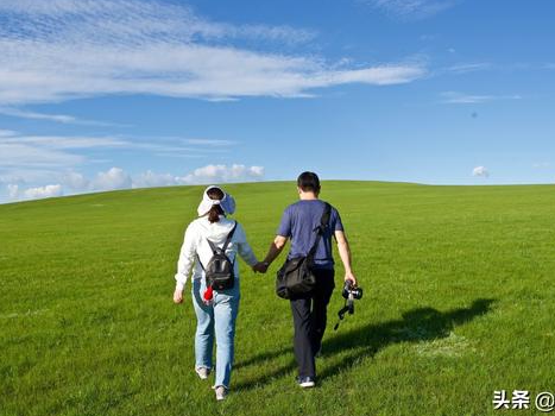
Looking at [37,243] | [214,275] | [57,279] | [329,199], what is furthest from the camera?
[329,199]

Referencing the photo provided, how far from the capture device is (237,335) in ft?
35.0

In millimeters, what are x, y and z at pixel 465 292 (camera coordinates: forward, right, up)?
(13879, 4513, -2044)

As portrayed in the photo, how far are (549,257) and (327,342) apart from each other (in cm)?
1151

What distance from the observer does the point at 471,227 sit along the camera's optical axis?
2872 centimetres

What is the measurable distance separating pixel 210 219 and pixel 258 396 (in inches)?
96.4

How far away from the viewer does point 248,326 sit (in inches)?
445

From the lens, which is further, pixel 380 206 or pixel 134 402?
pixel 380 206

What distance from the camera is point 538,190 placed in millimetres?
64974

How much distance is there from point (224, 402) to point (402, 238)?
19.3 metres

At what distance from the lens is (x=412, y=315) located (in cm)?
1179

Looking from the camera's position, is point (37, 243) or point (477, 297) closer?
point (477, 297)

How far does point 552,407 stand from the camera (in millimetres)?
7326

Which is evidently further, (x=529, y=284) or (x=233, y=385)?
(x=529, y=284)

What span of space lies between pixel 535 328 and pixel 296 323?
518 centimetres

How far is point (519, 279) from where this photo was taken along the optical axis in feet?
49.6

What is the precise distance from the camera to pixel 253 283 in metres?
16.0

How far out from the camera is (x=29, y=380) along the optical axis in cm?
849

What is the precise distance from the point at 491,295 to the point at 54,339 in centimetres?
965

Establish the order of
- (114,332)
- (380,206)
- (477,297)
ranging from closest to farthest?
(114,332)
(477,297)
(380,206)

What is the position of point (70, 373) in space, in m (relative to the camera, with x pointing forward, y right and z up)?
(8.74, -3.18, -2.55)

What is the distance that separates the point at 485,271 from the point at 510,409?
9891 mm

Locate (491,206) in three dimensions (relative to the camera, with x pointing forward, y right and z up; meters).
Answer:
(45.38, 16.79, 0.14)
